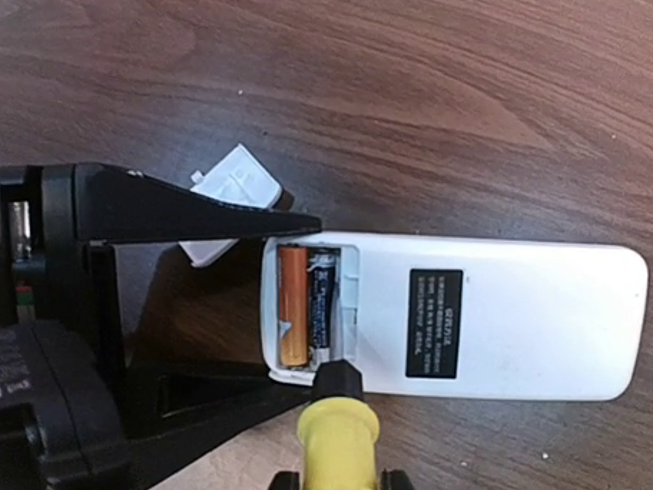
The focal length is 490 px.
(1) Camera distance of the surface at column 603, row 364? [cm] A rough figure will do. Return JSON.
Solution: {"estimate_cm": 14}
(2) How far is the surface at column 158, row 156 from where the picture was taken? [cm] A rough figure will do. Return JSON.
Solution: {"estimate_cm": 22}
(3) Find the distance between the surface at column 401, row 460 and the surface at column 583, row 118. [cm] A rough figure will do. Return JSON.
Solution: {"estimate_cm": 16}
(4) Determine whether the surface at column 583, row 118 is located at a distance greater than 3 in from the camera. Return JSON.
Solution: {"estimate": true}
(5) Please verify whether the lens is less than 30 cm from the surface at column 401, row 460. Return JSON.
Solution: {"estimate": true}
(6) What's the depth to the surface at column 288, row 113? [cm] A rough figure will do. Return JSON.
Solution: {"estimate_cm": 21}
